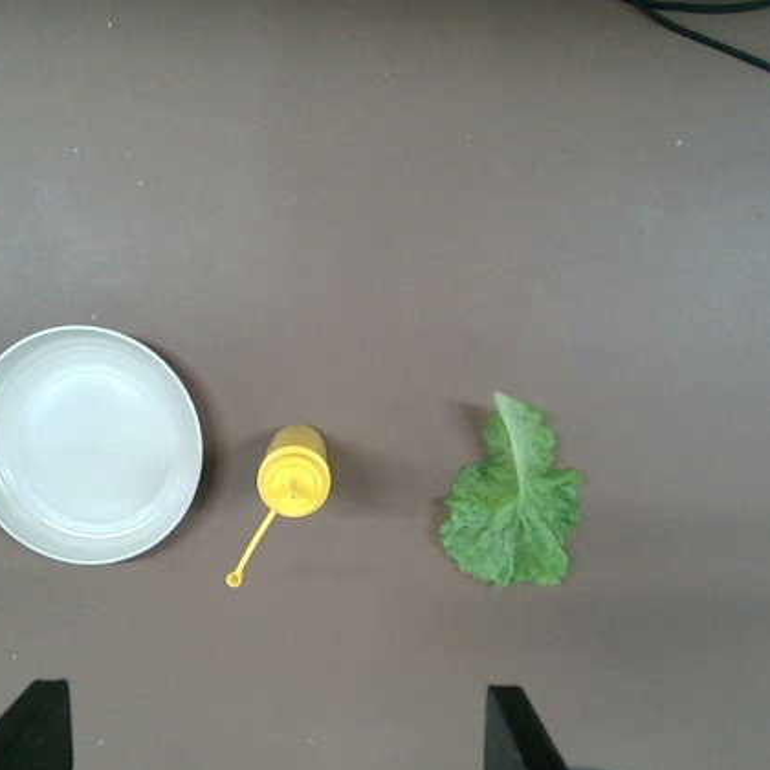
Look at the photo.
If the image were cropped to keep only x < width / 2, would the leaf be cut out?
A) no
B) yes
B
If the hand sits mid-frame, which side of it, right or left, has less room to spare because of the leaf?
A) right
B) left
A
